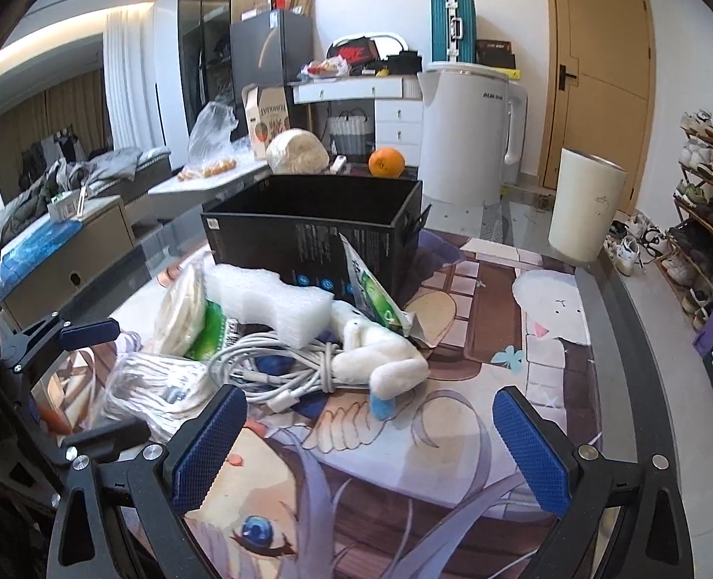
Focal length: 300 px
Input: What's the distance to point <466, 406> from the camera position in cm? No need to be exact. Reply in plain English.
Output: About 16 centimeters.
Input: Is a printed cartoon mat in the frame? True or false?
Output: True
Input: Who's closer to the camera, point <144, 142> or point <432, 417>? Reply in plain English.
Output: Point <432, 417> is in front.
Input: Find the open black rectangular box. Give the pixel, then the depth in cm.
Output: <307, 231>, 21 centimeters
